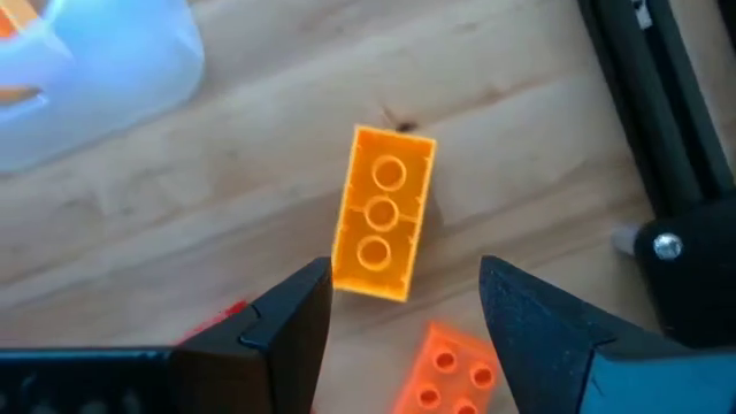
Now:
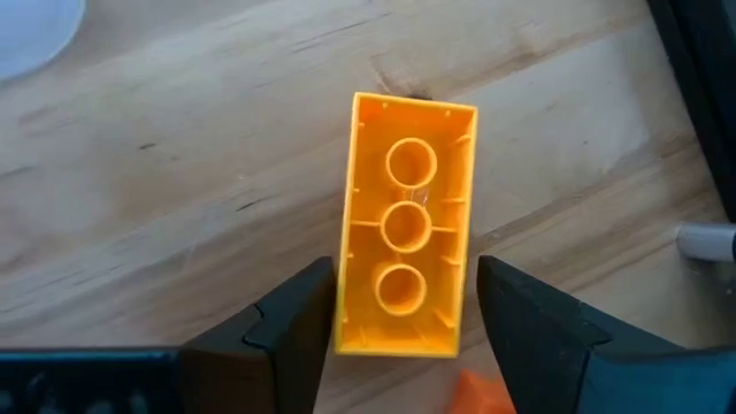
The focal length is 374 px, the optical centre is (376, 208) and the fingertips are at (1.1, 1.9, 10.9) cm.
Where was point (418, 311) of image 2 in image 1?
[384, 269]
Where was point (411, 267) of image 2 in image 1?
[383, 240]
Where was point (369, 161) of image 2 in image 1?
[362, 169]
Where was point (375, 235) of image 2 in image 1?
[362, 217]
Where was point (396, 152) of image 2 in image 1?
[380, 165]
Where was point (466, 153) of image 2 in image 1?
[425, 169]
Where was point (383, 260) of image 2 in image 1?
[366, 234]
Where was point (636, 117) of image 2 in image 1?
[579, 142]
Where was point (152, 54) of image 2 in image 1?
[239, 96]
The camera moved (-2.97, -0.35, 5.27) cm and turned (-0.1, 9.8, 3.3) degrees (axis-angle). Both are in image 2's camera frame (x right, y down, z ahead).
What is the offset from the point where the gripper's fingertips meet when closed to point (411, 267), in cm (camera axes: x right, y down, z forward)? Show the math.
In image 1: (383, 240)
Lens distortion: small
Without the rotation = (383, 240) rotated by (0.1, -9.8, -3.3) degrees = (320, 241)
Shift in x = 320 − 411 = -91 px
Pixels from centre = 320 − 376 = -56 px
Depth = (focal length × move right − pixels from centre × move ahead) / shift = (374 × (-2.97) − (-56) × 5.27) / (-91) = (-1110.78 − (-295.12)) / (-91) = -815.66 / (-91) = 9.0 cm
Right of the camera = (x − centre x) × depth / focal length = (411 − 376) × 9.0 / 374 = 0.8 cm
Down from the camera = (y − centre y) × depth / focal length = (267 − 208) × 9.0 / 374 = 1.4 cm
Offset = (right, down, depth) − fingertips = (0.8, 1.4, 9.0) − (1.1, 1.9, 10.9) = (-0.3, -0.5, -1.9) cm
Is that point where the fingertips would close? maybe
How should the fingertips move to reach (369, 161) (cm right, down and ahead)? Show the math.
In image 1: (362, 169)
Lens distortion: small
Without the rotation = (362, 169) rotated by (0.1, -9.8, -3.3) degrees = (295, 170)
Shift in x = 295 − 369 = -74 px
Pixels from centre = 295 − 376 = -81 px
Depth = (focal length × move right − pixels from centre × move ahead) / shift = (374 × (-2.97) − (-81) × 5.27) / (-74) = (-1110.78 − (-426.87)) / (-74) = -683.91 / (-74) = 9.2 cm
Right of the camera = (x − centre x) × depth / focal length = (369 − 376) × 9.2 / 374 = -0.2 cm
Down from the camera = (y − centre y) × depth / focal length = (161 − 208) × 9.2 / 374 = -1.2 cm
Offset = (right, down, depth) − fingertips = (-0.2, -1.2, 9.2) − (1.1, 1.9, 10.9) = (-1.3, -3.1, -1.7) cm
Is that point where the fingertips would close? no
